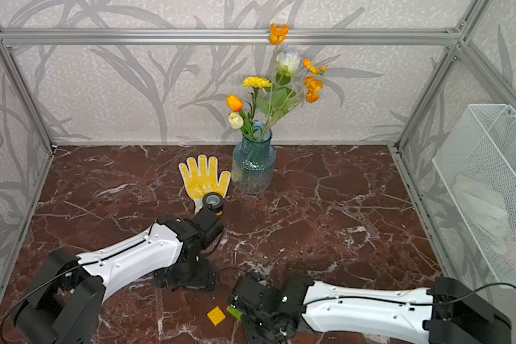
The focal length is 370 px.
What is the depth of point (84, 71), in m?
1.060
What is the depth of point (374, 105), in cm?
116.9
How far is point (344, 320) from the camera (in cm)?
53.4
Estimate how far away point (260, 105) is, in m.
0.984
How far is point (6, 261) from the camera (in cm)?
102.2
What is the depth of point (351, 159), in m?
1.199
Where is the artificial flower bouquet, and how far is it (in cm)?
(269, 103), 96.8 cm
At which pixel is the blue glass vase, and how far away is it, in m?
(252, 160), 1.040 m
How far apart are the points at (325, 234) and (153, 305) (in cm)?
49.6
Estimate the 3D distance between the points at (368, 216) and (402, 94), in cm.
39.6
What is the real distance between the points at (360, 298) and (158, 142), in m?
0.890
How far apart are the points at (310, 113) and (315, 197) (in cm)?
27.9
